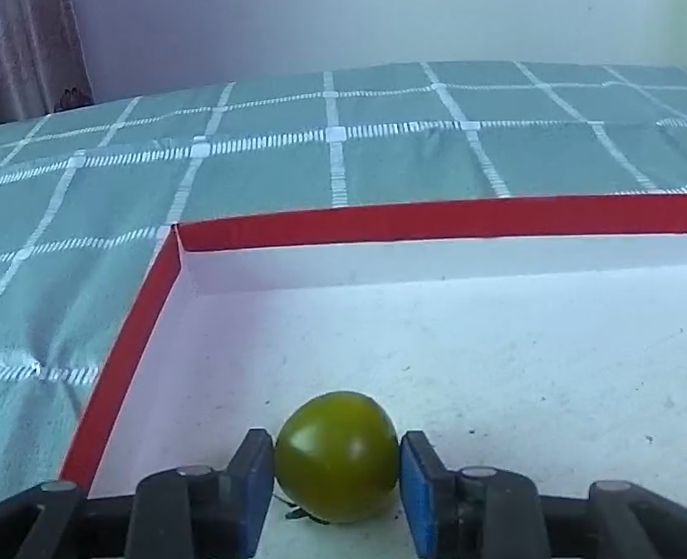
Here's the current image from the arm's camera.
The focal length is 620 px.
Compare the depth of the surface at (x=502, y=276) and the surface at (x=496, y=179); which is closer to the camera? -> the surface at (x=502, y=276)
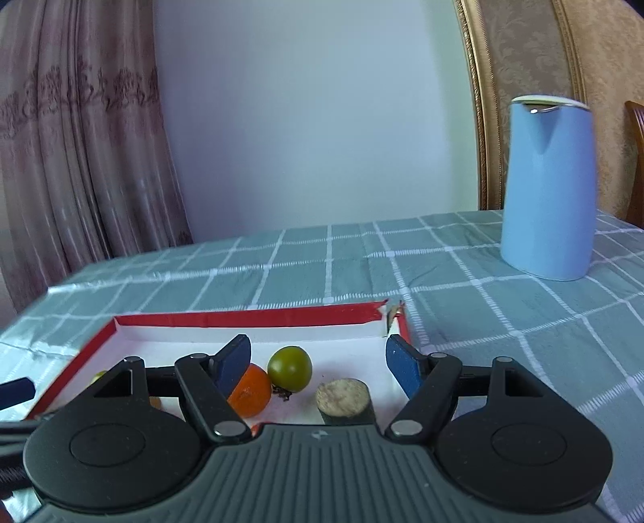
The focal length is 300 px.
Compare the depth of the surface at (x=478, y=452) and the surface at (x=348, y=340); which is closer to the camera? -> the surface at (x=478, y=452)
